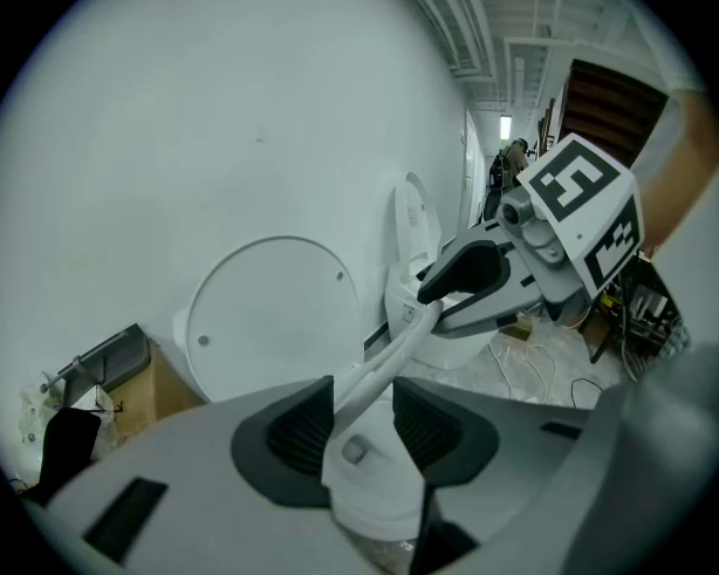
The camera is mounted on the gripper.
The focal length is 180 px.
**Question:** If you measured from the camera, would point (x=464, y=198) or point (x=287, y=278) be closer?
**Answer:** Point (x=287, y=278).

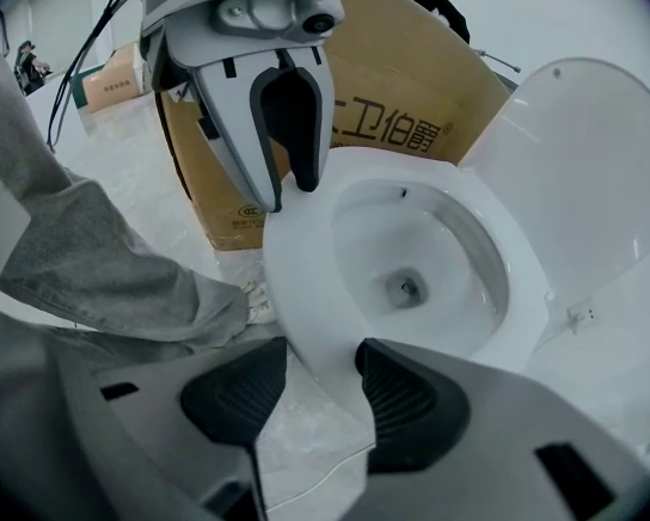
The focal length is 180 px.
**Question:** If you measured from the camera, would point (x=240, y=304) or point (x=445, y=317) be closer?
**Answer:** Point (x=445, y=317).

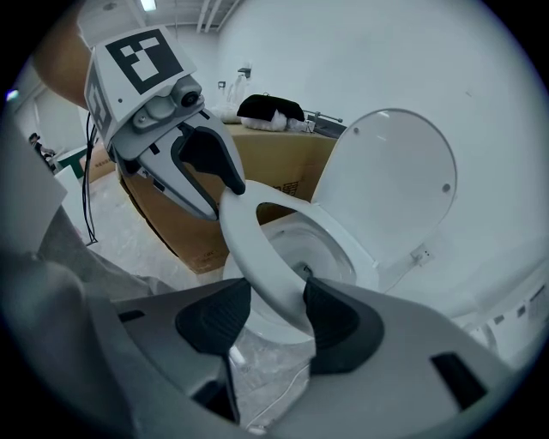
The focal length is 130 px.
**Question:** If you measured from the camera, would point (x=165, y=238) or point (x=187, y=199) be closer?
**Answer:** Point (x=187, y=199).

